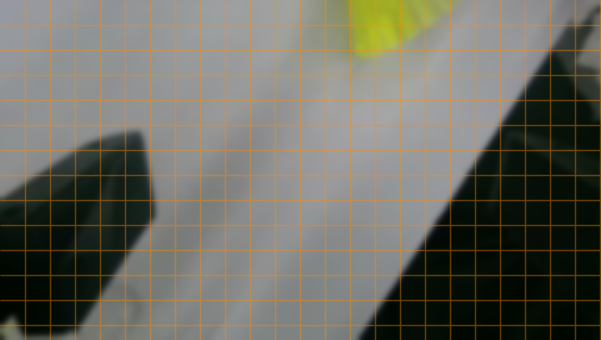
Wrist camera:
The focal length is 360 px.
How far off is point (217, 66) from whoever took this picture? I'd say 18.2cm.
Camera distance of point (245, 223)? The depth is 19.4cm.
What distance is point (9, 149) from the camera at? Close to 16.4cm.
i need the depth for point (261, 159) Looks like 19.2cm.
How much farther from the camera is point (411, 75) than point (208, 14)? By about 3.0cm.
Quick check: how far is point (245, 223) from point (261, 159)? I get 3.6cm.
